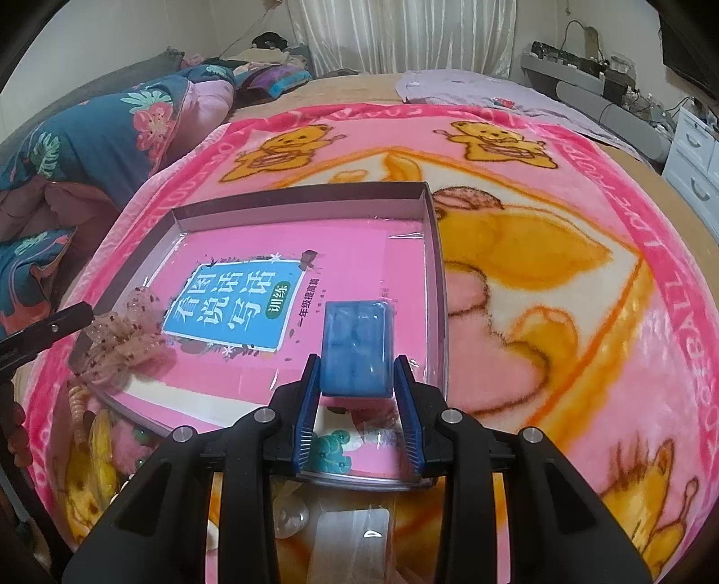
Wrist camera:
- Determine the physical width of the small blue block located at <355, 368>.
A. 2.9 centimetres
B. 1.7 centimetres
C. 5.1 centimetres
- A
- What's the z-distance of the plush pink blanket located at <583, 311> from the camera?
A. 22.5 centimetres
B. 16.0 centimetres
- B
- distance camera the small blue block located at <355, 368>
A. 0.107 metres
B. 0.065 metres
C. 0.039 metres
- A
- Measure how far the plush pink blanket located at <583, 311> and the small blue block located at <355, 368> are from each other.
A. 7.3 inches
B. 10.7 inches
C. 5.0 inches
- A
